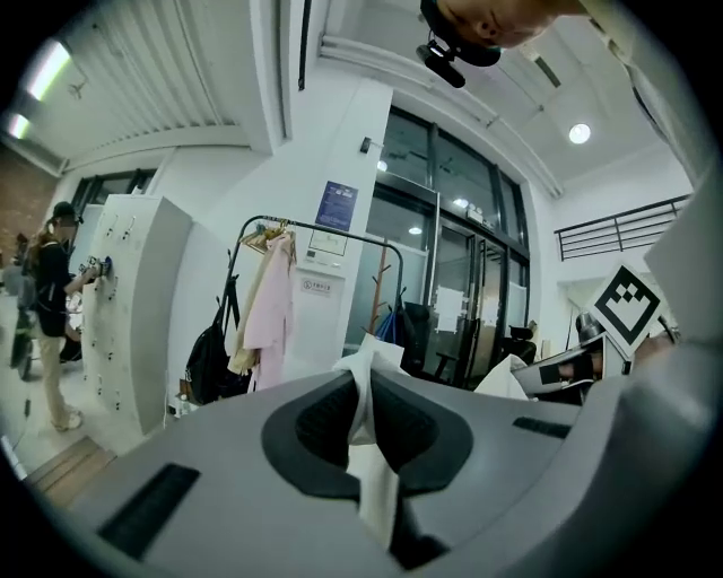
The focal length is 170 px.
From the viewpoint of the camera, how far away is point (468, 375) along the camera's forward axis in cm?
203.3

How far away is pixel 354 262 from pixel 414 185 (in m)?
1.42

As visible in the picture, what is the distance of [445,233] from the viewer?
213.7 centimetres

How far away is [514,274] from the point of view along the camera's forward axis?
256.8 cm

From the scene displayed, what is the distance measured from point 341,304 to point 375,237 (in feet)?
3.10

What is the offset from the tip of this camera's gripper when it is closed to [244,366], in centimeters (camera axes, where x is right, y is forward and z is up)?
(-52.2, 52.3, -29.8)

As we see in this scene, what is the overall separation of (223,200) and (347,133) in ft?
4.76

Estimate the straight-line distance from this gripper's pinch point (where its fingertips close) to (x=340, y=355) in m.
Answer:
1.38

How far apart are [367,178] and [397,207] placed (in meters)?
0.67

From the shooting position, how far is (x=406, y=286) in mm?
1949

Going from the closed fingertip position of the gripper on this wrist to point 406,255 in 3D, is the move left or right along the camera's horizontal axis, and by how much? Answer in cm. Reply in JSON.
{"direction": "right", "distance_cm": 53.3}

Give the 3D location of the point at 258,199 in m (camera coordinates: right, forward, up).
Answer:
(-0.888, 1.255, 0.765)

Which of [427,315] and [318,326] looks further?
[427,315]

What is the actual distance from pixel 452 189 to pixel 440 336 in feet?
7.63

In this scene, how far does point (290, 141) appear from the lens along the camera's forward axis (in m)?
1.35

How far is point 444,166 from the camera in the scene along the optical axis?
238.0 cm

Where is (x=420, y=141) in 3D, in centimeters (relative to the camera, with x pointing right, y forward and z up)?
(102.8, 230.9, 249.9)

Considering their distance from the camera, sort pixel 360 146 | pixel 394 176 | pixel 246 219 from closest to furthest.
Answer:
pixel 246 219 → pixel 360 146 → pixel 394 176

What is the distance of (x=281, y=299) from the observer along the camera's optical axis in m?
0.91

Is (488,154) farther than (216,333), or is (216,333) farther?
(488,154)

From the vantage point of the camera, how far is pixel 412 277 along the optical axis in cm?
198.1

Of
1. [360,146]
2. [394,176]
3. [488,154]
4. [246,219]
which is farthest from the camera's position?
[488,154]

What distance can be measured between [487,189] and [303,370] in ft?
13.98

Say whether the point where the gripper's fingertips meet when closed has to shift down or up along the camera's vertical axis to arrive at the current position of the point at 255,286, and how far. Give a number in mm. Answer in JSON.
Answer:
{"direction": "up", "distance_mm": 58}

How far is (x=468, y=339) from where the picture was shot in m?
2.10

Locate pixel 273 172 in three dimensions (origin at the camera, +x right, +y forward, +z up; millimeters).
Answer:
(-798, 1299, 1063)

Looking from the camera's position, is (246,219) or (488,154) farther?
(488,154)
